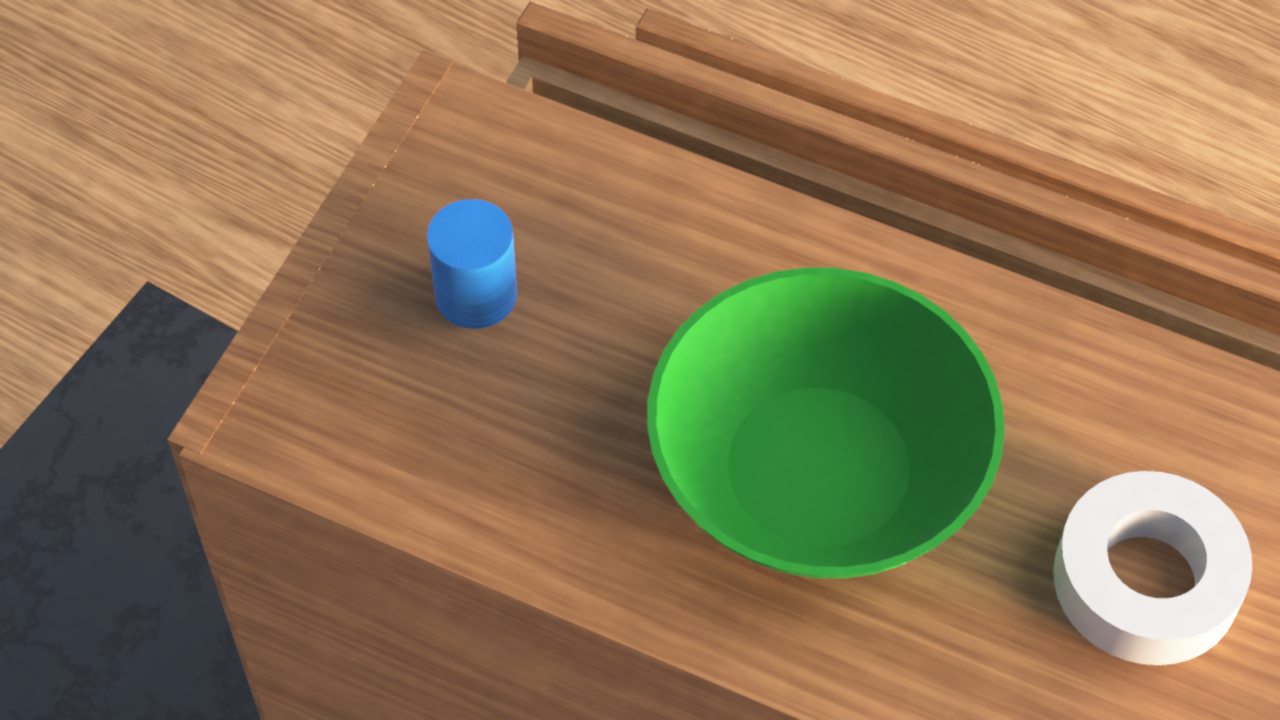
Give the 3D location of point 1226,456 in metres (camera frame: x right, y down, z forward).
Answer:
(0.198, 0.033, 0.805)

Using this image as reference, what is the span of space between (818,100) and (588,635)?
14.57 inches

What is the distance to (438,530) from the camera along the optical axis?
0.789m

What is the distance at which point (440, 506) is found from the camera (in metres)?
0.794

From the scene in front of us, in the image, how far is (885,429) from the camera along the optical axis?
0.805 m

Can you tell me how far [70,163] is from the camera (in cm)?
264.2

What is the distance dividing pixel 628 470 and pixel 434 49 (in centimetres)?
198.1

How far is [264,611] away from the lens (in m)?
0.890

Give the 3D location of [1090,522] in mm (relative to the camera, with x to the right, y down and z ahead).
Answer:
(146, 53, 770)

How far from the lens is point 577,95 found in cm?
93.0

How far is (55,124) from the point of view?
2670 mm

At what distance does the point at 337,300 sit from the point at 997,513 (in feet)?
0.790

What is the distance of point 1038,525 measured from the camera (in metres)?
0.791

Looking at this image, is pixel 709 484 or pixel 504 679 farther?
pixel 504 679

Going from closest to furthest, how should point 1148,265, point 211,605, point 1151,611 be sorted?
1. point 1151,611
2. point 1148,265
3. point 211,605

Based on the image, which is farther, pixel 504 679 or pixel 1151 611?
pixel 504 679

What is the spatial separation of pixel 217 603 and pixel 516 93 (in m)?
0.669
